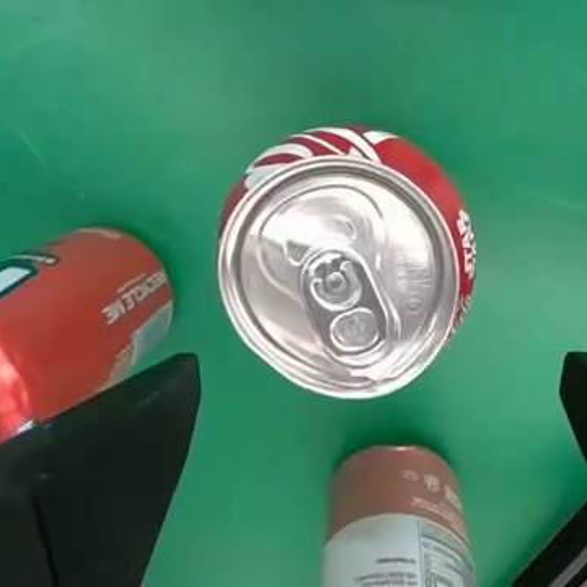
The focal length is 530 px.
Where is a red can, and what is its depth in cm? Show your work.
Pixel: (346, 260)
Edge pixels: (243, 176), (449, 341)
Span in pixels = sqrt((449 - 243)^2 + (341 - 176)^2) = 264 px
Actual span ≈ 5.8 cm
Distance from the camera = focal length * actual span / span in pixels = 530 * 5.8 / 264 = 11.6 cm
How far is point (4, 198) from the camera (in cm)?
24.7
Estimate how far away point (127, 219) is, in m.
0.24
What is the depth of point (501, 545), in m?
0.28
